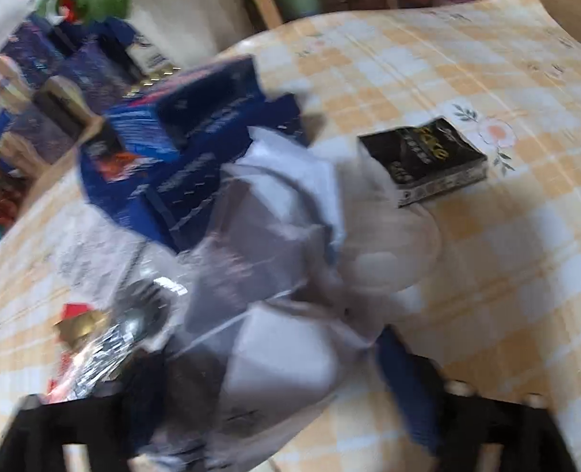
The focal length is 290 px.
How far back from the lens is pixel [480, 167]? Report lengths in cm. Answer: 13.1 centimeters.
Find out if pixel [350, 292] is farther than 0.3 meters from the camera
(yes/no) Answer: No.
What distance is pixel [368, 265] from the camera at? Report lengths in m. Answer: 0.141 meters.
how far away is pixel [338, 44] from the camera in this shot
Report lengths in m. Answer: 0.273 meters.
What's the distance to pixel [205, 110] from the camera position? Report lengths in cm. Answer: 15.3 centimeters.
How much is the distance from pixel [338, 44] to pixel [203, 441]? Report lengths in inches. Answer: 13.9 inches.
